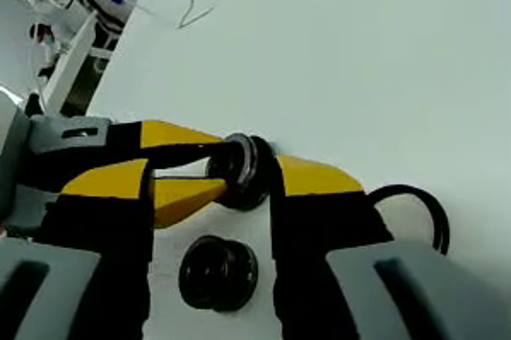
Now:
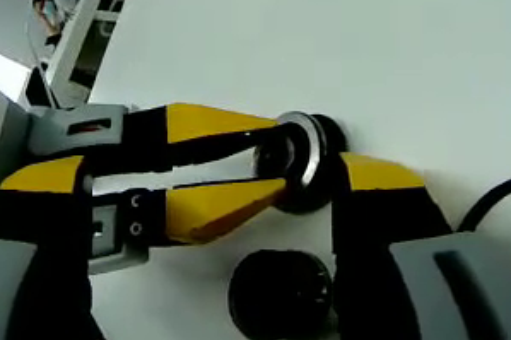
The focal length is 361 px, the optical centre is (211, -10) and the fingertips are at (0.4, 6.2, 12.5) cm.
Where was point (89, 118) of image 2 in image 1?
[81, 126]
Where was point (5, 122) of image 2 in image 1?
[13, 122]
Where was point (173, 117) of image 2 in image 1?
[146, 129]
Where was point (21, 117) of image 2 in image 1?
[25, 121]
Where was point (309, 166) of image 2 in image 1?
[242, 171]
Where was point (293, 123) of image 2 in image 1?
[235, 142]
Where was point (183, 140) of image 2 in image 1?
[152, 147]
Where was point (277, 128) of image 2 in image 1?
[223, 144]
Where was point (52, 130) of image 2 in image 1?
[49, 133]
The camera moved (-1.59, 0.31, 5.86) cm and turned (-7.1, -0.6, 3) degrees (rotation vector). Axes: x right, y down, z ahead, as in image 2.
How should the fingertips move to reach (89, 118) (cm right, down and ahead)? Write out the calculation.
Same point in image 1: (81, 126)
Lens distortion: too large to triangulate
Depth by eye ≈ 16.4 cm
Right of the camera ≈ -6.1 cm
Down from the camera ≈ 6.4 cm
From the fingertips = (right, down, depth) - fingertips = (-6.1, 6.4, 16.4) - (0.4, 6.2, 12.5) = (-6.5, 0.2, 3.9) cm
Is that point where the fingertips would close? no
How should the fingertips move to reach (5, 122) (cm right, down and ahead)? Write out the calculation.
Same point in image 1: (13, 122)
Lens distortion: too large to triangulate
Depth by eye ≈ 14.4 cm
Right of the camera ≈ -9.8 cm
Down from the camera ≈ 6.3 cm
From the fingertips = (right, down, depth) - fingertips = (-9.8, 6.3, 14.4) - (0.4, 6.2, 12.5) = (-10.2, 0.1, 1.9) cm
Is that point where the fingertips would close? no
